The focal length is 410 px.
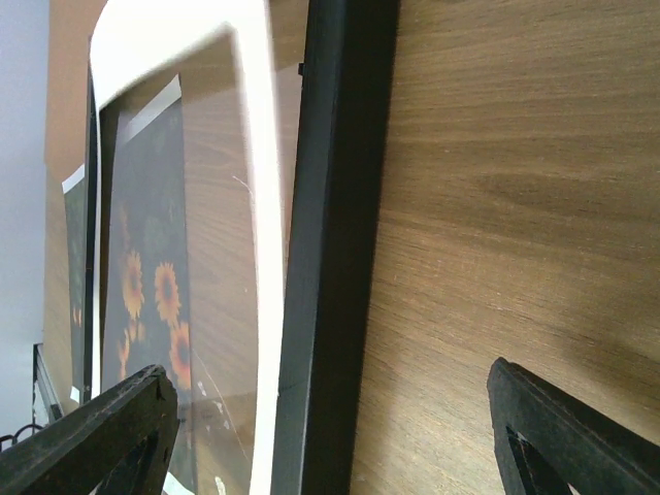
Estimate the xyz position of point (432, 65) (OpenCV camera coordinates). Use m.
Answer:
(0.033, -0.060, 0.131)

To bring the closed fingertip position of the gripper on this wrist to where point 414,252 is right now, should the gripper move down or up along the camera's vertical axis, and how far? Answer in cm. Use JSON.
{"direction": "up", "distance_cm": 3.2}

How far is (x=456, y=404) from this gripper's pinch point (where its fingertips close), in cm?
5.2

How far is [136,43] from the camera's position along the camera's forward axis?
13.31 inches

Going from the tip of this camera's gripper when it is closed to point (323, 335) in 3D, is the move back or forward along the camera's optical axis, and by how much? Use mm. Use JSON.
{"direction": "forward", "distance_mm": 46}

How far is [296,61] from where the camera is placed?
0.181 metres

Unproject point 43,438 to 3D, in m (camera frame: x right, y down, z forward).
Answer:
(-0.044, 0.029, 0.062)

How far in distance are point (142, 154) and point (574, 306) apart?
1.075 feet

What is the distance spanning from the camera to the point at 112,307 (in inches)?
15.72

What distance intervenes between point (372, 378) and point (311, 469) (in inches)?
1.57

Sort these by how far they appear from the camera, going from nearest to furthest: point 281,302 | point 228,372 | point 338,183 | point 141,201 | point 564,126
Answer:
1. point 564,126
2. point 338,183
3. point 281,302
4. point 228,372
5. point 141,201

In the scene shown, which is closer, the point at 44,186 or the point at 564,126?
the point at 564,126

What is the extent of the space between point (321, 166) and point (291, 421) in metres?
0.093

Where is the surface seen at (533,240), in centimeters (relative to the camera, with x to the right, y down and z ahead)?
(5.5, -0.2, 10.8)

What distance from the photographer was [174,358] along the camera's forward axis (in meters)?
0.286

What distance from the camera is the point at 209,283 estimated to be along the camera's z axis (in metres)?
0.245

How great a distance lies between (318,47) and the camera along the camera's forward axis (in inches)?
5.51

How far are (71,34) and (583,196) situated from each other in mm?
656

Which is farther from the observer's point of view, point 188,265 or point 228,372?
point 188,265

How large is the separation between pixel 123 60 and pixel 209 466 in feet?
1.145

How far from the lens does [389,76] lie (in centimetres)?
14.2

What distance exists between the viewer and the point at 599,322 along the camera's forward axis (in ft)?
0.319

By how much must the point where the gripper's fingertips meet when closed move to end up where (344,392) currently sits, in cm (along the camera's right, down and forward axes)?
(0.4, 2.1, 5.5)

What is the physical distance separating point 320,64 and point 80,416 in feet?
0.402

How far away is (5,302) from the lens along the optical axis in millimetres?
743

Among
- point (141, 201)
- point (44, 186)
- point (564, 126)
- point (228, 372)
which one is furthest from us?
point (44, 186)

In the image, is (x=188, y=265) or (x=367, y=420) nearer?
(x=367, y=420)
